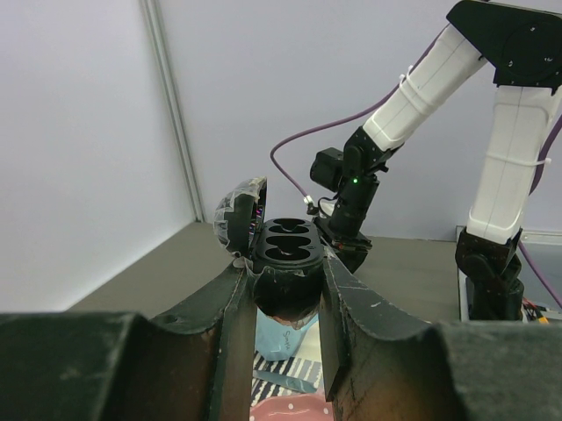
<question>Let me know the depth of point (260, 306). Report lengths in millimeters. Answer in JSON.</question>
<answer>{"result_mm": 112}</answer>
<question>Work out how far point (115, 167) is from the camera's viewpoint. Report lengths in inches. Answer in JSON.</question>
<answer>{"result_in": 31.8}</answer>
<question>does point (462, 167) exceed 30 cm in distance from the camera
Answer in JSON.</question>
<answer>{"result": true}</answer>
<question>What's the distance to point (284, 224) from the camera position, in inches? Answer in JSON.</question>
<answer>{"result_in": 5.5}</answer>
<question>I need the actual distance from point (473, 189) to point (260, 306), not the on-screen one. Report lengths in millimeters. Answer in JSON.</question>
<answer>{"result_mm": 764}</answer>
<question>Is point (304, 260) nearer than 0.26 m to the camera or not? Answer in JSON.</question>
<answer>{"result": true}</answer>
